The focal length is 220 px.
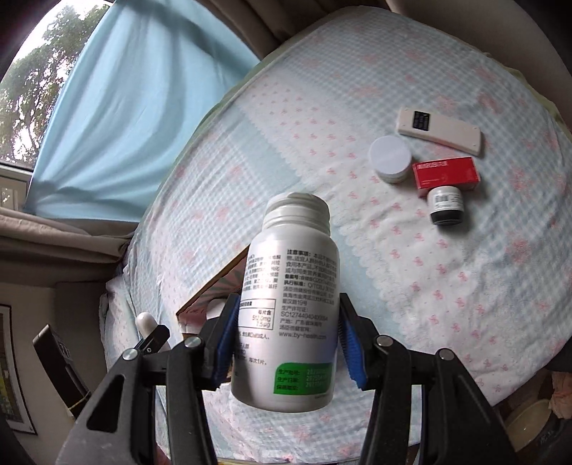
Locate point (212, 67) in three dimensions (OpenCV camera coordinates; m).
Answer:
(-0.282, -0.680, 0.636)

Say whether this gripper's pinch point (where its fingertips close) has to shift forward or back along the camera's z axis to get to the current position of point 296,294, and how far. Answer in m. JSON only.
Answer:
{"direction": "back", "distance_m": 0.042}

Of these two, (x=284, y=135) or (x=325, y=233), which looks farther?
(x=284, y=135)

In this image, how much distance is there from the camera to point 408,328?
26.8 centimetres

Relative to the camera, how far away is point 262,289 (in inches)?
3.57

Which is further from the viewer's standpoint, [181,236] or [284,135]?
[181,236]

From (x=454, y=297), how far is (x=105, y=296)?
4.783 feet

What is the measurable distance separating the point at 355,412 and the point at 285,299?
0.374 metres

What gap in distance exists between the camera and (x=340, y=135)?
36.1 centimetres

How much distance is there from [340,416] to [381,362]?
0.378m

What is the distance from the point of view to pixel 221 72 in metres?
0.668

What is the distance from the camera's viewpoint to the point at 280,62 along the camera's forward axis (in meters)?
0.469

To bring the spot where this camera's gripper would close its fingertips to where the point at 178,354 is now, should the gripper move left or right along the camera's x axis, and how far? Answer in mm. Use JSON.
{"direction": "left", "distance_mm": 39}

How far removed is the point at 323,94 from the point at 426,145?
24.1 centimetres

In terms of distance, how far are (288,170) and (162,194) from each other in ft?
1.794

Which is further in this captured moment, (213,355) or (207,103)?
(207,103)

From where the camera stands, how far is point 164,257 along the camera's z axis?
2.193 feet

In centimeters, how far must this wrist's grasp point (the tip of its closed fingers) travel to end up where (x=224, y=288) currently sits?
28.9

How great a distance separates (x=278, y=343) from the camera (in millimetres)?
80

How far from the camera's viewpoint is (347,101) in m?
0.356

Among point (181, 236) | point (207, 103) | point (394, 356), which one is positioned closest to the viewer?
point (394, 356)

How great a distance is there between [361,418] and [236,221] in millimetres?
484

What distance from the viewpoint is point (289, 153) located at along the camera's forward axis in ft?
1.381

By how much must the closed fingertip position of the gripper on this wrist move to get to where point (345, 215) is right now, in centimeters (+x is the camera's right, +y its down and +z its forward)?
(9.8, -7.6, 21.8)

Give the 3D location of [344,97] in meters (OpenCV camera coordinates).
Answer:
(0.119, -0.281, 0.358)

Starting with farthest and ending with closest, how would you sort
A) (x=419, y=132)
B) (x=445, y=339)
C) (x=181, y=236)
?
1. (x=181, y=236)
2. (x=419, y=132)
3. (x=445, y=339)

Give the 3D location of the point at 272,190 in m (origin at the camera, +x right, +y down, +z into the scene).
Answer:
(-0.025, -0.101, 0.435)
